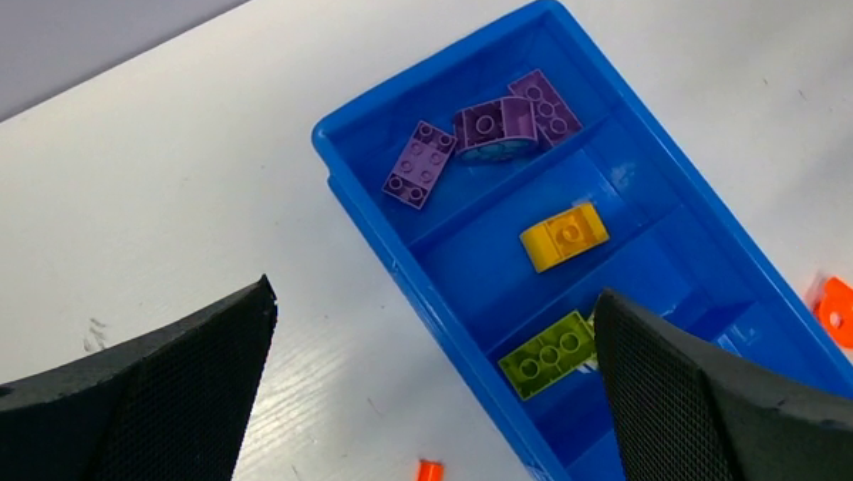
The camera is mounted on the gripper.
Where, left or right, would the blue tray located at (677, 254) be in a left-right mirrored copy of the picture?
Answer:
left
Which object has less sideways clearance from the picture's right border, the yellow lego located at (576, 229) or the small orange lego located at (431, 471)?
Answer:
the yellow lego
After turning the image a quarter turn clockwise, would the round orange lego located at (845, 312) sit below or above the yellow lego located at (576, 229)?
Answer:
below
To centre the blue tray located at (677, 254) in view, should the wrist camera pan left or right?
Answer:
right
